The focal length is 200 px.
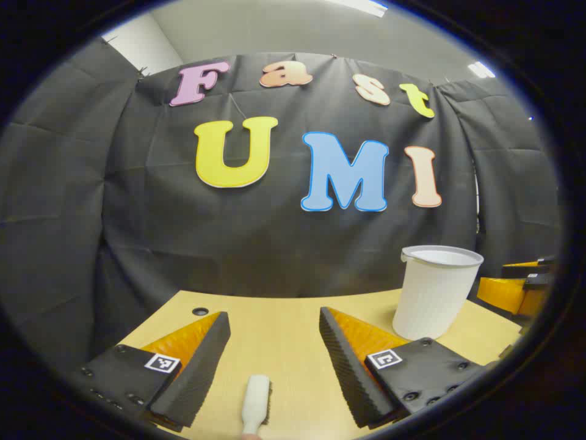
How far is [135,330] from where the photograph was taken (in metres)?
0.316

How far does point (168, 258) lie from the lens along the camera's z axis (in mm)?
657

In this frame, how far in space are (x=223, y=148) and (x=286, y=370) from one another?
2.766 ft

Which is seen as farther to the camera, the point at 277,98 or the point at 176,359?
the point at 277,98

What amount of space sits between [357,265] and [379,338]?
2.281ft

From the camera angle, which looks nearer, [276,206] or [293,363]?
[293,363]

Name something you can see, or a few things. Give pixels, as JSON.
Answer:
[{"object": "broom", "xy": [255, 404]}, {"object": "garbage bin", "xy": [434, 290]}]

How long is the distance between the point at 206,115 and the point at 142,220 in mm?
591

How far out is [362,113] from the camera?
732 millimetres

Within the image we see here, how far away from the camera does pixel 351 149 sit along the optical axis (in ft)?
2.364

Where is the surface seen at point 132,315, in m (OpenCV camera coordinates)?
(-0.779, 0.542, 0.610)

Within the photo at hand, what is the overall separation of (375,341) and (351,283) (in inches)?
28.02

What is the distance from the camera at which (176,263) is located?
2.169 ft

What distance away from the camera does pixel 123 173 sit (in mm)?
631

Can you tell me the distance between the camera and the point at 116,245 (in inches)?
24.45

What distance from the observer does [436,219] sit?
76.8 centimetres

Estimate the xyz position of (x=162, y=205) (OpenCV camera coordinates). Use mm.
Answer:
(-520, -72, 657)

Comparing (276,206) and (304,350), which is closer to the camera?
(304,350)
